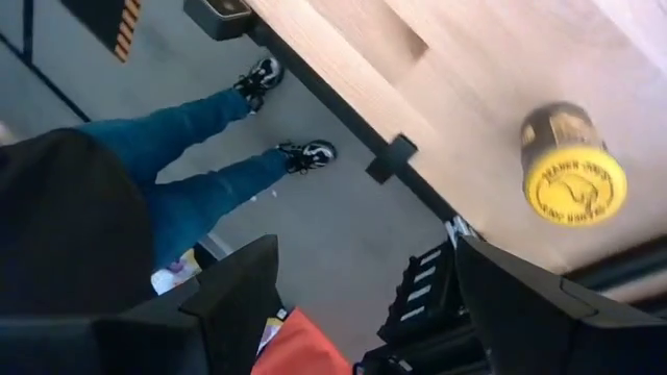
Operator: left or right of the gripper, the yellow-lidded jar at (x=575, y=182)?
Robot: Right
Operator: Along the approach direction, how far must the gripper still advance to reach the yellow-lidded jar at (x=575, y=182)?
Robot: ~8.4 centimetres
